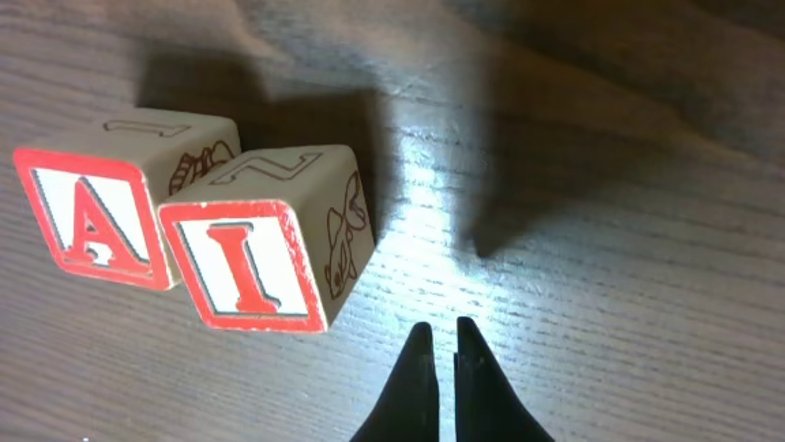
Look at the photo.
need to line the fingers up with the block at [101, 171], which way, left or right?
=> Left
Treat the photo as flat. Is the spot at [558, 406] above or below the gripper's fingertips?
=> Below
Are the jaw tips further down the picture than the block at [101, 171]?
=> Yes
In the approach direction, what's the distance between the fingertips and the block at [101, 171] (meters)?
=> 0.006 meters
